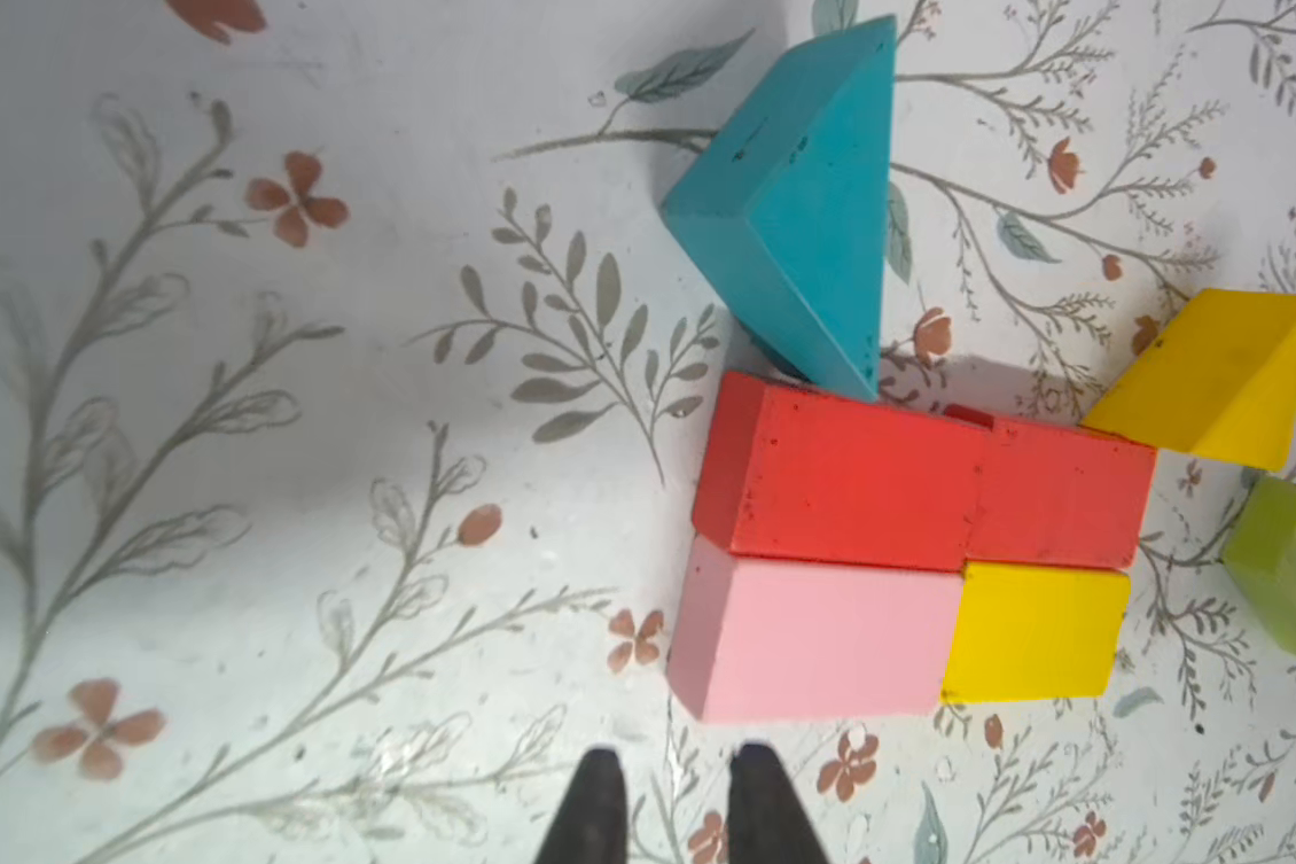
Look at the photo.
Prompt: Identify the one closer to the camera: the teal triangle or the yellow block at pixel (1205, 396).
A: the teal triangle B: the yellow block
Response: A

Prompt: Does the pink block at pixel (799, 639) measure wider than 1cm across?
A: Yes B: No
Response: A

Prompt: How far is the lime-green block at pixel (1289, 563) from me, looking through this camera?
A: 16cm B: 23cm
Response: B

